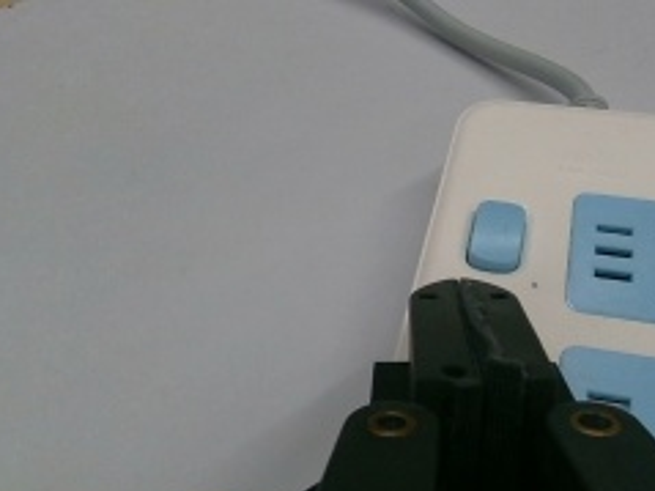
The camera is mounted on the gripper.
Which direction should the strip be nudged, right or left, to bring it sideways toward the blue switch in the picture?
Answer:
Left.
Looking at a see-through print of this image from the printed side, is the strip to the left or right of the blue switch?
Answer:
Right.
